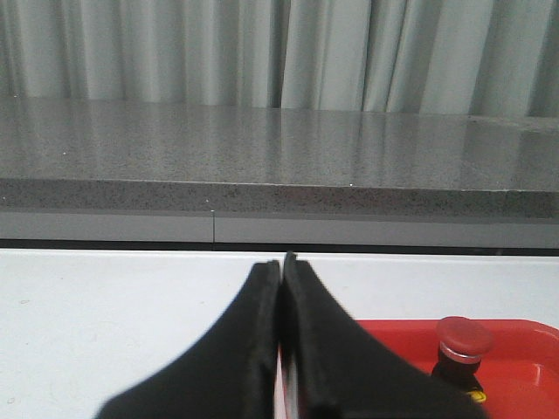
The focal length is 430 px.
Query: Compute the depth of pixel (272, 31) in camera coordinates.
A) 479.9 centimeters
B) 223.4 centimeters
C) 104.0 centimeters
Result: C
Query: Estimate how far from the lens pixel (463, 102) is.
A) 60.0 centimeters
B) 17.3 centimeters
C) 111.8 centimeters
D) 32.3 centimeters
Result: C
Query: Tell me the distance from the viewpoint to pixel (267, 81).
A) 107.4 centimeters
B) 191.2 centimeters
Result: A
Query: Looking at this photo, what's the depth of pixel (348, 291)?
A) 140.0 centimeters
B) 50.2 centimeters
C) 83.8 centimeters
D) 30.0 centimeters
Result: B
